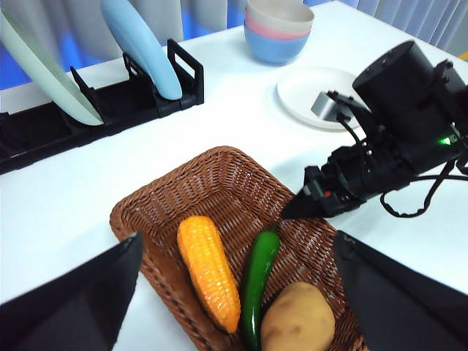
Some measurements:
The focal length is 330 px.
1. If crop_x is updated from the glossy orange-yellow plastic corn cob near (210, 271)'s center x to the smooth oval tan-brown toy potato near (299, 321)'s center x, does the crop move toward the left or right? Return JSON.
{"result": "right"}
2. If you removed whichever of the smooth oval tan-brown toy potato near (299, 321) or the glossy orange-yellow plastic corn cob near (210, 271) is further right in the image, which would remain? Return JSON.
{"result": "the glossy orange-yellow plastic corn cob"}
